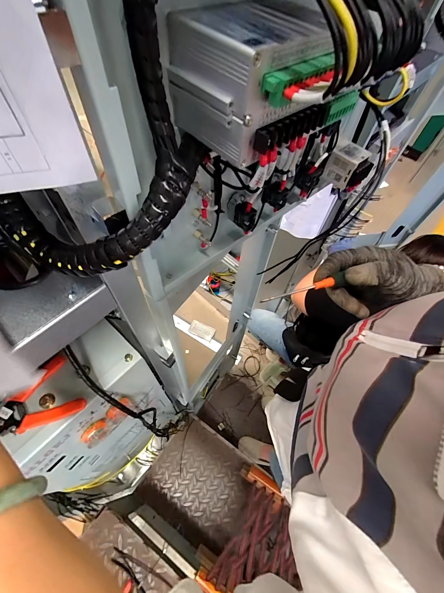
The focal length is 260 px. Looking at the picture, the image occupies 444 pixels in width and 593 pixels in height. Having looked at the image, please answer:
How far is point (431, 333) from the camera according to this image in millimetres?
231

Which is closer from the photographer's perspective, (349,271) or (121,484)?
(349,271)

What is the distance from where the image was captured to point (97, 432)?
0.451 m

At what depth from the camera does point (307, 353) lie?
48.08 inches

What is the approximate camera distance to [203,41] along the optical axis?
16.0 centimetres

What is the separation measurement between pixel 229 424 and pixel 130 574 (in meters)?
0.701

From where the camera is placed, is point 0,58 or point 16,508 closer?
point 0,58

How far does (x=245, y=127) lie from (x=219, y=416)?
4.127ft

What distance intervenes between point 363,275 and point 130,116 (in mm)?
258

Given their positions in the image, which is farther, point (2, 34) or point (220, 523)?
point (220, 523)

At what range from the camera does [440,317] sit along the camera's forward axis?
0.234 m

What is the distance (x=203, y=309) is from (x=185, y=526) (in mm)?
1381

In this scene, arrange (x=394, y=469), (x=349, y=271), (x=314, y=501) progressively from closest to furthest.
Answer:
(x=394, y=469) < (x=314, y=501) < (x=349, y=271)

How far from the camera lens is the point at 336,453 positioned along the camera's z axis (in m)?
0.219

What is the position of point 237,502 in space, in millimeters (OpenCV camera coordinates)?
(51, 661, 848)

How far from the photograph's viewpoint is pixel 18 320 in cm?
28.5

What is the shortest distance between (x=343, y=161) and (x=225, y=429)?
3.794 feet

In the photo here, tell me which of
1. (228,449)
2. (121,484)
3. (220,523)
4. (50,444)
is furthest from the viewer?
(121,484)

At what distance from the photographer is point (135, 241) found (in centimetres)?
21.3

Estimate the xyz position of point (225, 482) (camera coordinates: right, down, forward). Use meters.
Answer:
(0.012, 0.616, 0.877)

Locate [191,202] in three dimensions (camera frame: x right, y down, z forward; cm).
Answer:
(-3.6, -10.9, 30.8)

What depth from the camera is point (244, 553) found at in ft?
1.978

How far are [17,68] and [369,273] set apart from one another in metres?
0.305
